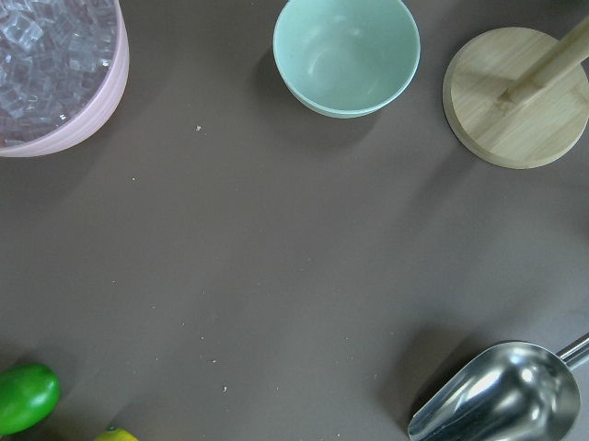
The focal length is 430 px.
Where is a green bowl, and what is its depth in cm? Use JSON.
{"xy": [346, 54], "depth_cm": 43.6}
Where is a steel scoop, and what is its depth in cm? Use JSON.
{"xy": [516, 392], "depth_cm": 37.9}
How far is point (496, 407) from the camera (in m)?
0.379
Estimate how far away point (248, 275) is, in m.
0.411
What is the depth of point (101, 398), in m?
0.393
